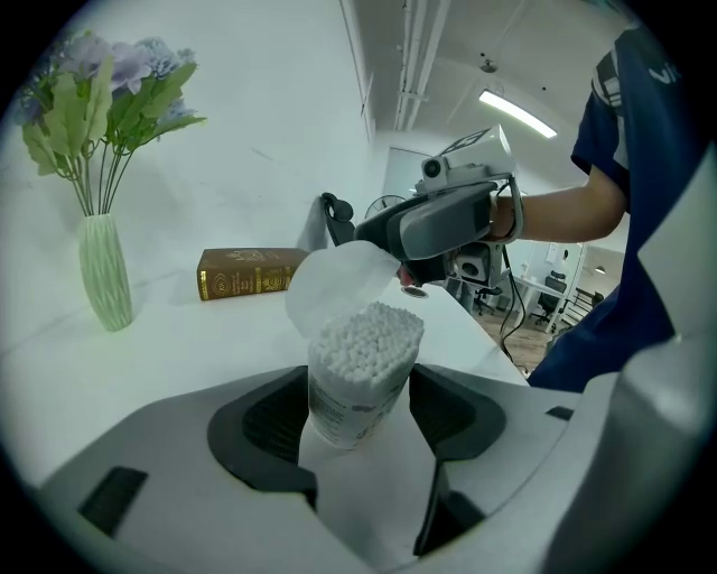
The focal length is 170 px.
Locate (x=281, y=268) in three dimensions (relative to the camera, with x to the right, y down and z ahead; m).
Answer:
(-0.127, -0.029, 0.262)

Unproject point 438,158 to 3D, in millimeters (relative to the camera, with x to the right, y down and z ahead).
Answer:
(78, -126, 134)

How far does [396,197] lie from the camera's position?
243.8 cm

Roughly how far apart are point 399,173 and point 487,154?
10.334ft

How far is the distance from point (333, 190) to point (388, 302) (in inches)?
45.16

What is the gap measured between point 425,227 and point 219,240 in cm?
48.4

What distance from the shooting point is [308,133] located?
1.965ft

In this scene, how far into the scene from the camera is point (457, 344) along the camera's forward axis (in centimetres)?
20.8

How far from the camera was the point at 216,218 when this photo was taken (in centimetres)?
32.5

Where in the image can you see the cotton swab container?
(359, 371)

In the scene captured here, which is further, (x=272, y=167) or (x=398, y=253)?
(x=272, y=167)

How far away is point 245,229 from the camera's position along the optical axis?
441 millimetres

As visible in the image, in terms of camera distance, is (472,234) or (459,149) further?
(459,149)

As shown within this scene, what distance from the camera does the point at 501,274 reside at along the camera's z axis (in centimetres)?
15.6

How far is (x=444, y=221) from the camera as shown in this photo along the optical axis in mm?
83

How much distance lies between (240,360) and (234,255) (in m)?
0.224

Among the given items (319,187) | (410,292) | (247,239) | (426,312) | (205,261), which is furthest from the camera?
(319,187)

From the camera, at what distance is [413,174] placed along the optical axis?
8.449 ft

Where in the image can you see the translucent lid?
[335,285]
